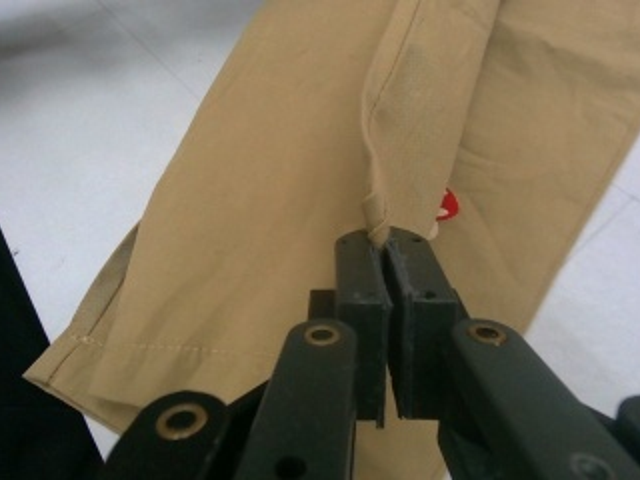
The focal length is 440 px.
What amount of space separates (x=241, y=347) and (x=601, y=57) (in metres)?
0.202

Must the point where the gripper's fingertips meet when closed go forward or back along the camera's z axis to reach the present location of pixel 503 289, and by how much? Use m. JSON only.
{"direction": "forward", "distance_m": 0.036}

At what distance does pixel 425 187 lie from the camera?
0.150 meters

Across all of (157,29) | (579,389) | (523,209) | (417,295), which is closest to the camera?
(417,295)

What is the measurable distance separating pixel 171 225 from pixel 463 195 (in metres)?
0.119

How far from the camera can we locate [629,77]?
7.31 inches

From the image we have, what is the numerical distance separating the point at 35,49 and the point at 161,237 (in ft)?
0.623

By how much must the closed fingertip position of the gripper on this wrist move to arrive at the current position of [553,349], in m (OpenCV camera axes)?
(0.062, 0.029, 0.026)

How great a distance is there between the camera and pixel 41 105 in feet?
0.807

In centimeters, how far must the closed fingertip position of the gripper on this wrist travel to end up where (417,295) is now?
3.6

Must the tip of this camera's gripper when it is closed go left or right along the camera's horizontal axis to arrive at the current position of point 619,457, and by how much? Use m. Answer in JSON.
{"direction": "right", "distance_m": 0.018}

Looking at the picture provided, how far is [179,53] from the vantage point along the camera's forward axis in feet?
0.830

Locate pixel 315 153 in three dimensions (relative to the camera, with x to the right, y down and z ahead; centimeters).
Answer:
(-0.2, -3.7, 18.5)

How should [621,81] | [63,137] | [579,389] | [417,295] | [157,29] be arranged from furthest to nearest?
[157,29] → [63,137] → [621,81] → [579,389] → [417,295]

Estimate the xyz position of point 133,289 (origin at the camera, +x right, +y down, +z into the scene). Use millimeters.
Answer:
(-72, 19, 170)

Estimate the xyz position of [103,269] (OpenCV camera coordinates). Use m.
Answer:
(-0.088, 0.012, 0.179)

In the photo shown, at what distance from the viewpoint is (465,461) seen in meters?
0.065

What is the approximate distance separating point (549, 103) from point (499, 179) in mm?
48

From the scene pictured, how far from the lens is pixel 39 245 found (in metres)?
0.194

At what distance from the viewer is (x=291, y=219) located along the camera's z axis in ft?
0.572

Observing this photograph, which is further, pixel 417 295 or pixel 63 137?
pixel 63 137

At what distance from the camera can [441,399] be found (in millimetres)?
75

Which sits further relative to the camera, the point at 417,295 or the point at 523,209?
the point at 523,209

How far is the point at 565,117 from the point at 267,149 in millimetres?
129

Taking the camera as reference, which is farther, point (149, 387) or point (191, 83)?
point (191, 83)

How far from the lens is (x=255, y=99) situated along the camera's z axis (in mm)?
213

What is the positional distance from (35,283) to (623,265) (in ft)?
0.746
